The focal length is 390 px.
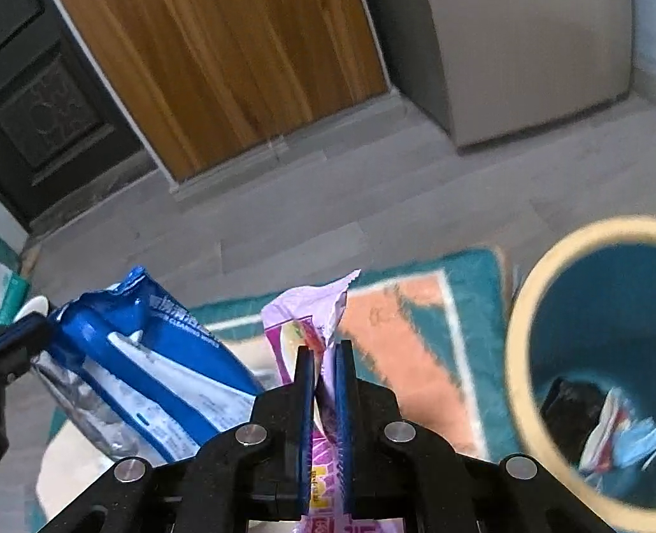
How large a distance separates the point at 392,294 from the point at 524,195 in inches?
19.18

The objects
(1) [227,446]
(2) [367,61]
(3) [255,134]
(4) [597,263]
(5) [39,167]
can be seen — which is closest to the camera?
(1) [227,446]

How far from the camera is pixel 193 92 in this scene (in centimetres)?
79.5

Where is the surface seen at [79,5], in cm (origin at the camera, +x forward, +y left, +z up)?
(56.8, 52.8, 55.2)

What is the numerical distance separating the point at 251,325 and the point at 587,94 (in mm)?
894

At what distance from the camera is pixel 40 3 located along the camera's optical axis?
0.84 m

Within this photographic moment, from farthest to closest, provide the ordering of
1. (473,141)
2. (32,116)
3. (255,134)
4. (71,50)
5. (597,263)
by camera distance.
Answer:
(32,116) → (71,50) → (255,134) → (473,141) → (597,263)

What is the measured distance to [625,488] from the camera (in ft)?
0.93

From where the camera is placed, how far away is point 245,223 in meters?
0.89

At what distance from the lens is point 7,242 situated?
4.138 feet

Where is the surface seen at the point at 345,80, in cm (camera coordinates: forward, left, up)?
(86.3, -4.2, 44.4)

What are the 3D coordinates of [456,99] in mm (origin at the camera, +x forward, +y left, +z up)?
(689, -251, 325)

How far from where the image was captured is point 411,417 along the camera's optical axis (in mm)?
275

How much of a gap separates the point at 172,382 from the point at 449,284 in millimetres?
237

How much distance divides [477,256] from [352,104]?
690mm

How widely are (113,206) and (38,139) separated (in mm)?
504

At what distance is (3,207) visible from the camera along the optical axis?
50.59 inches

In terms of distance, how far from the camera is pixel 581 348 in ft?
1.25

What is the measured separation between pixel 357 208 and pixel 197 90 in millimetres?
455

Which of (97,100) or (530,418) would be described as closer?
(530,418)

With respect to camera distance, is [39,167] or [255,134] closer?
[255,134]

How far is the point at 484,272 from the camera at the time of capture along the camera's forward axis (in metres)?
0.34
